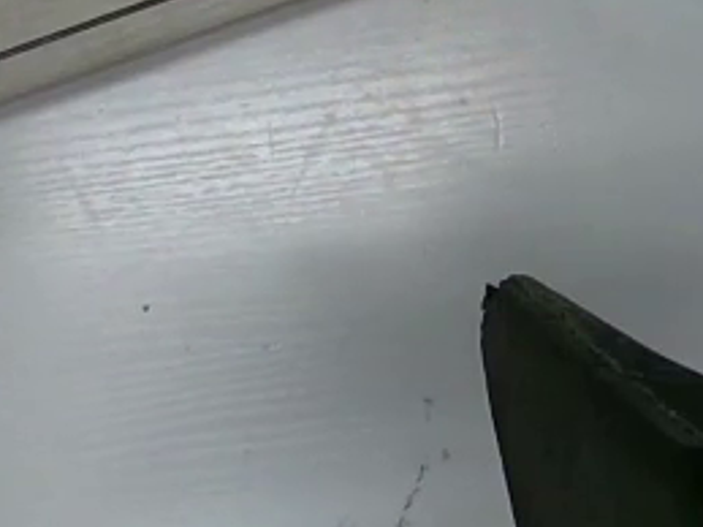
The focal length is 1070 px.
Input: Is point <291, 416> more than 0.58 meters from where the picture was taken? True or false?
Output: false
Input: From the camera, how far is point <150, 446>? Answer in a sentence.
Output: The z-distance from the camera to point <150, 446> is 0.316 meters.
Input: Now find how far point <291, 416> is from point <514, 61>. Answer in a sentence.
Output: The vector from point <514, 61> to point <291, 416> has a length of 0.118 meters.
